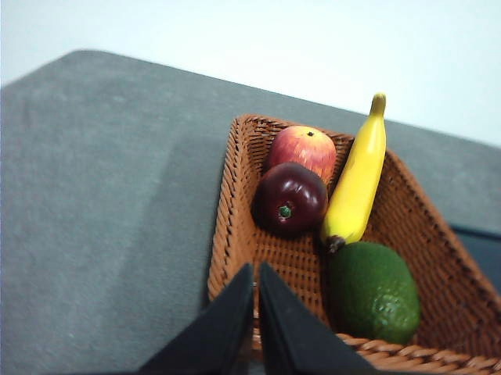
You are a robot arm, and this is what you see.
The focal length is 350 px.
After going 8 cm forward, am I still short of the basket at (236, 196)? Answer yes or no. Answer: yes
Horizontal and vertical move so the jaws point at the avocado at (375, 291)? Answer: right by 7.4 cm and down by 6.9 cm
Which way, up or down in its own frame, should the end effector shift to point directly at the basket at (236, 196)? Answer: down
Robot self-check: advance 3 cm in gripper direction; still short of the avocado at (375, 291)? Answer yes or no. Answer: yes
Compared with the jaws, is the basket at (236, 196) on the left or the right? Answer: left
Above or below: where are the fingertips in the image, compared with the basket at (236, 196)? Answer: below
